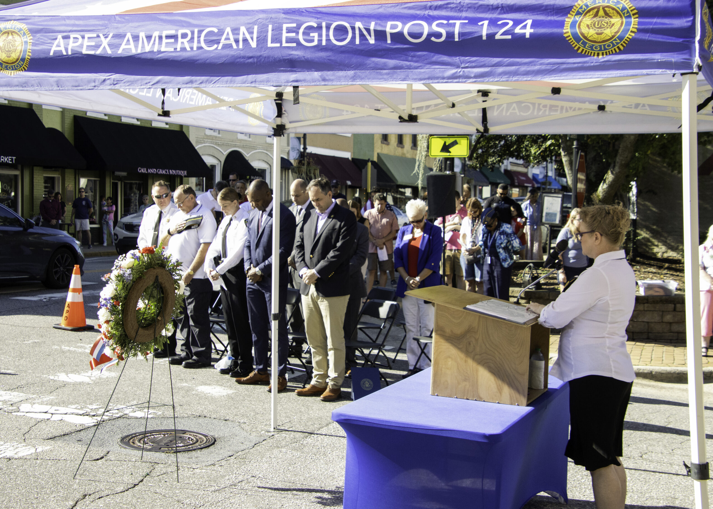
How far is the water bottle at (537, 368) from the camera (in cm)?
420.3
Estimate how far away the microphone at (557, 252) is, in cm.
722.3
